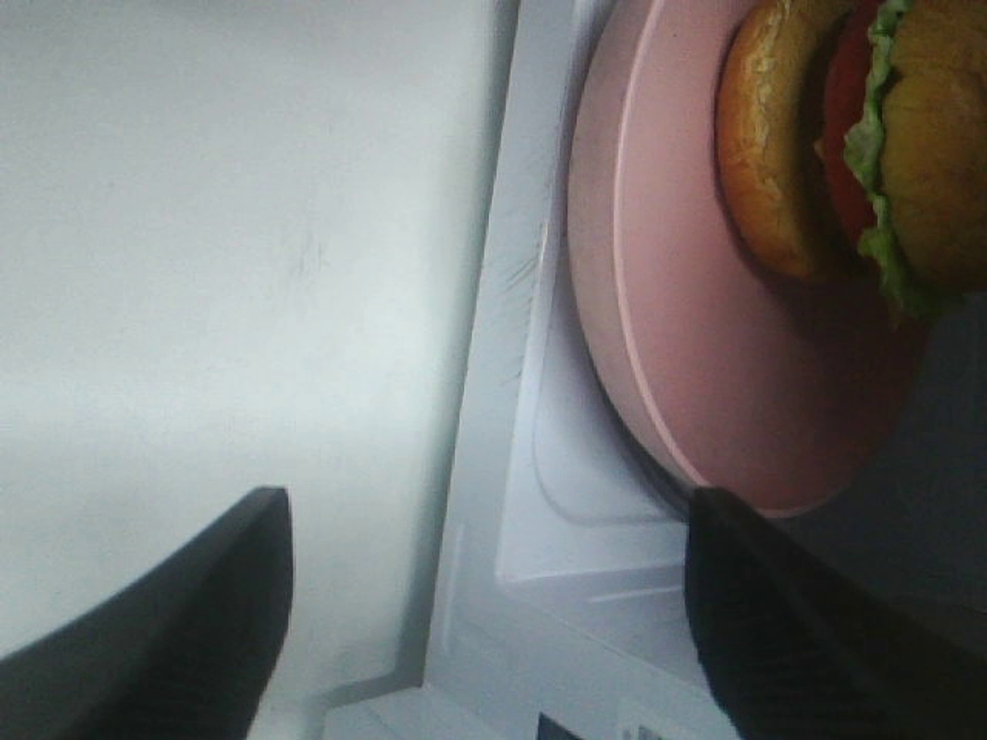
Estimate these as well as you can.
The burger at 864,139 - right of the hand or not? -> Yep.
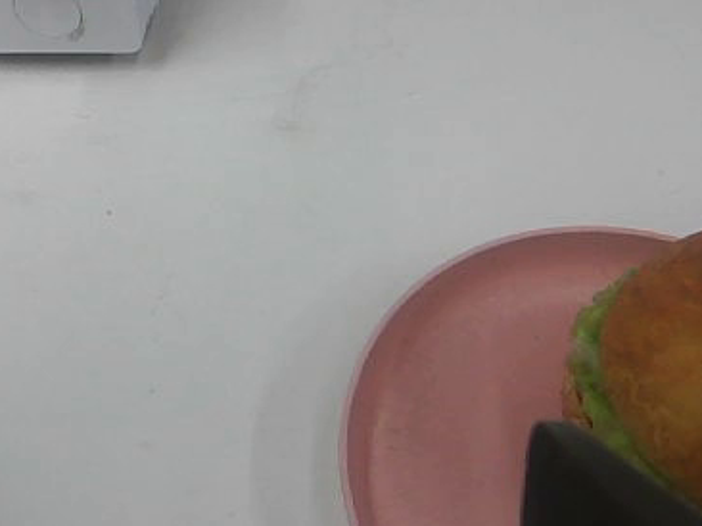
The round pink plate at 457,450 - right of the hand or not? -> Yep.
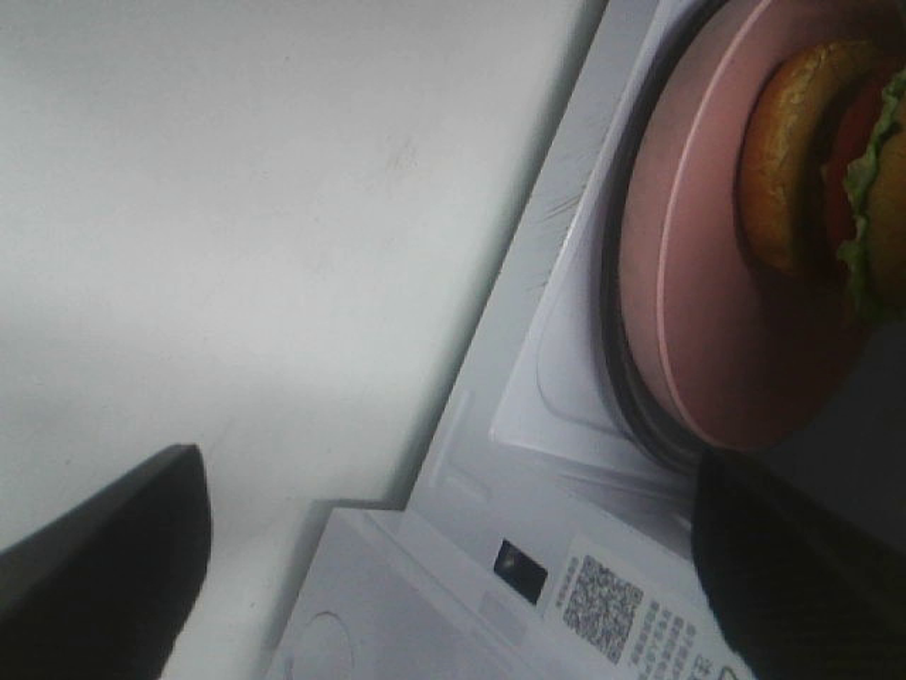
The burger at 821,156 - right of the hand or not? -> Yep.
